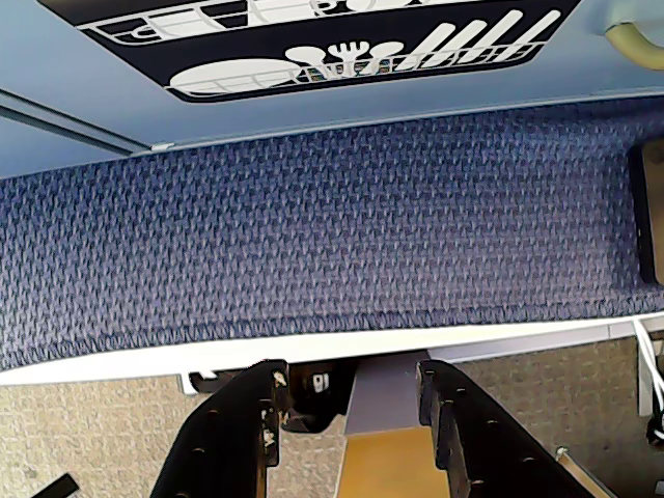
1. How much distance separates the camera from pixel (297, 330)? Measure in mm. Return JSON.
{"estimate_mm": 256}
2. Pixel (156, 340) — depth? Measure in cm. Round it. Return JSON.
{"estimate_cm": 26}
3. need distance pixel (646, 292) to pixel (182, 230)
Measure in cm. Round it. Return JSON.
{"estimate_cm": 18}
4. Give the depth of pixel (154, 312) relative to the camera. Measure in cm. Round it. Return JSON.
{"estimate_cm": 26}
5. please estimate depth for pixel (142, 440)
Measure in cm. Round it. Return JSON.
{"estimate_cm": 94}
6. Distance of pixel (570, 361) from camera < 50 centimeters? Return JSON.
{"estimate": false}
